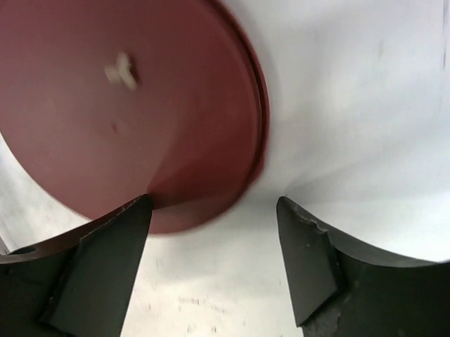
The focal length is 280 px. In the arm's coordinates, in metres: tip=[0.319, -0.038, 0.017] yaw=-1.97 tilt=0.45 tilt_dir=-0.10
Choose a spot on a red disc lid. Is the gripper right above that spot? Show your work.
Red disc lid: pixel (178, 138)
Going straight down, the gripper lands at: (213, 203)
Offset right in the picture: about -0.015 m
Offset up in the picture: about 0.037 m
Picture right, in the arm's axes = (cos(yaw), sin(yaw)) = (cos(-1.97), sin(-1.97)) = (-0.389, -0.921)
Picture up, in the arm's axes = (-sin(yaw), cos(yaw)) = (0.921, -0.389)
Move = offset right * picture right + offset up * picture up = -0.015 * (-0.389, -0.921) + 0.037 * (0.921, -0.389) = (0.040, -0.001) m
Goal = tip + move = (0.319, -0.038) + (0.040, -0.001) = (0.359, -0.039) m
Length of the move = sqrt(0.040^2 + (-0.001)^2) = 0.040 m
Lined up (within 0.02 m)? 0.040 >= 0.02, so no
